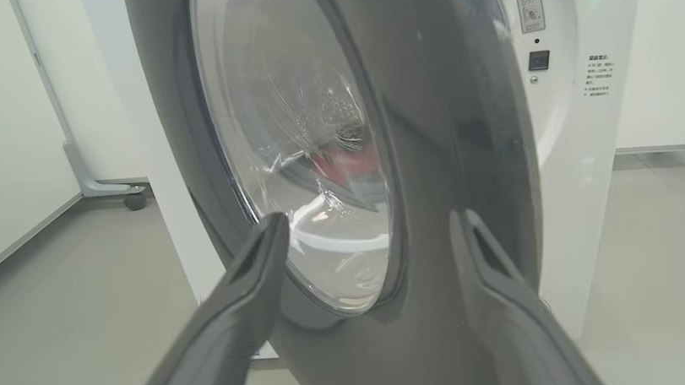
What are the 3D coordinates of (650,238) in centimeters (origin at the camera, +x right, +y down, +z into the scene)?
(66.9, 10.0, 85.4)

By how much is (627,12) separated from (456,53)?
1.264 ft

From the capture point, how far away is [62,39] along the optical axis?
0.915 m

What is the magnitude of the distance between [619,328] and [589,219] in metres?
0.306

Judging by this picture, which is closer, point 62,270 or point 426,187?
point 426,187

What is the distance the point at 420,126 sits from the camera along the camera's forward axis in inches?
4.99

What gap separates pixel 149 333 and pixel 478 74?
734 mm

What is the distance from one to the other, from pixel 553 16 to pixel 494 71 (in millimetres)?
358

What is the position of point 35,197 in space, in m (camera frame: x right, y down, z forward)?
(-0.701, 0.010, 0.966)

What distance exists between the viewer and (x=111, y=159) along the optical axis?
42.00 inches

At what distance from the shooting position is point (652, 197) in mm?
976

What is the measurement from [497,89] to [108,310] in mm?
812

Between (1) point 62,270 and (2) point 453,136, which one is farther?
(1) point 62,270

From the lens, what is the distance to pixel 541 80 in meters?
0.430

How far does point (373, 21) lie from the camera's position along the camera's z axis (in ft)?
0.405

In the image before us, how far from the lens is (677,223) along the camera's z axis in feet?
2.890

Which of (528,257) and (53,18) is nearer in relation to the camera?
(528,257)

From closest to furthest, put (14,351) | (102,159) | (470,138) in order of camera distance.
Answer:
1. (470,138)
2. (14,351)
3. (102,159)

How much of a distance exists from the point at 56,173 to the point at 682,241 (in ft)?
4.717

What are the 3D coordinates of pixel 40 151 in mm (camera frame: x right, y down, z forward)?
(-696, -96, 972)

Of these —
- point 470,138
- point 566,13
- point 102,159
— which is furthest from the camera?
point 102,159

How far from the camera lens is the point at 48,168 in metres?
0.997

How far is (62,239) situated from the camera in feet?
3.102
